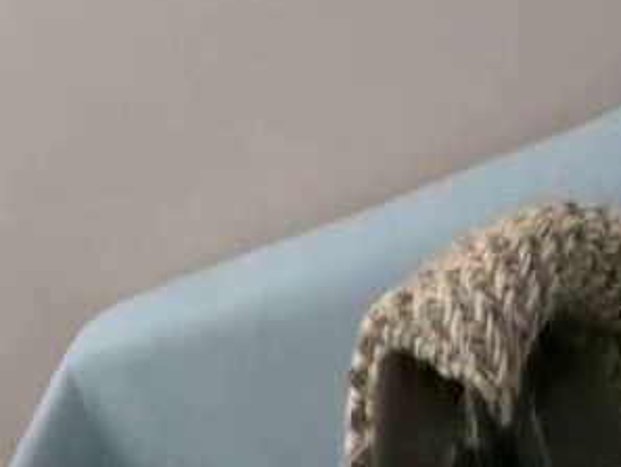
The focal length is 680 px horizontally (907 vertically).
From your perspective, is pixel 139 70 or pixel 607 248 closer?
pixel 607 248

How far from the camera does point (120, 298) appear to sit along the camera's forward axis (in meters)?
1.333

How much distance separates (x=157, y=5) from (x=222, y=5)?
4.56 inches

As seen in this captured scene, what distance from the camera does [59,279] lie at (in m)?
1.451

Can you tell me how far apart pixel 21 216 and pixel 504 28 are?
42.52 inches

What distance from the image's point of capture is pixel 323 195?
2.889 ft

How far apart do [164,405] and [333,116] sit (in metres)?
0.501

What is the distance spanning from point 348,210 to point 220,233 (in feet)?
0.855

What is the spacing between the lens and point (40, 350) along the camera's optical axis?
66.56 inches

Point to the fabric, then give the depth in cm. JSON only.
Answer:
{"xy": [596, 298], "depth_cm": 10.8}

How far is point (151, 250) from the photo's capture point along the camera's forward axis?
1190 mm

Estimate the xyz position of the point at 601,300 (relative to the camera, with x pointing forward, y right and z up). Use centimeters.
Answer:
(10.8, 4.9, -0.8)

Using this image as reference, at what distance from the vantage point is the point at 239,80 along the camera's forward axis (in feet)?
2.933

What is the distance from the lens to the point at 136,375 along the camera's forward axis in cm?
114.4

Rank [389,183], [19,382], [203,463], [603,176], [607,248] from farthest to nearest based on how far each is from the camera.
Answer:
1. [19,382]
2. [203,463]
3. [389,183]
4. [603,176]
5. [607,248]

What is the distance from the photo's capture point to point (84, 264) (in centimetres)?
135.6

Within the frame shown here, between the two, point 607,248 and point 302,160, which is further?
point 302,160

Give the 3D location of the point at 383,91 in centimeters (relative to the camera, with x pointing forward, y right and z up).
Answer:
(75.7, 8.2, 11.5)
